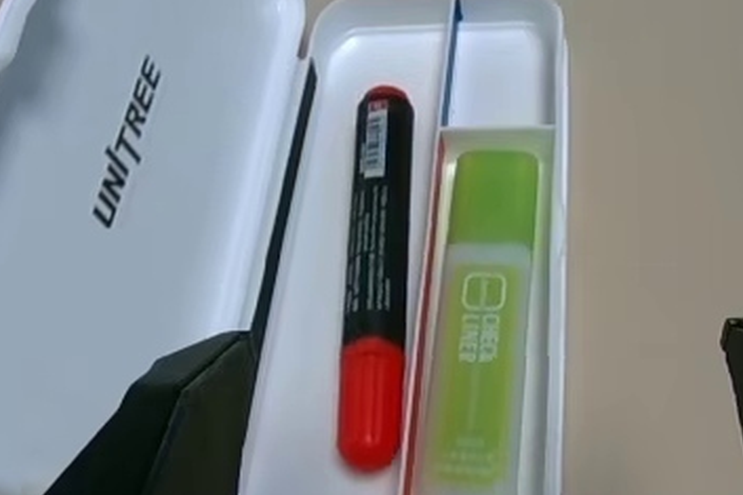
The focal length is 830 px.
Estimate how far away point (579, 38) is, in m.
0.287
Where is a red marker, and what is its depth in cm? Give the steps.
Pixel: (386, 121)
Opposite edges: (345, 277), (406, 280)
Span in pixels = √((406 − 345)² + (280 − 277)²) = 61 px
Real span ≈ 1.7 cm
Distance from the camera = focal length × real span / span in pixels = 830 × 1.7 / 61 = 23.1 cm
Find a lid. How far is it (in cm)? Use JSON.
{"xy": [85, 232], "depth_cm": 19.2}
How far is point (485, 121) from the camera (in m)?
0.267
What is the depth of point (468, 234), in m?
0.233
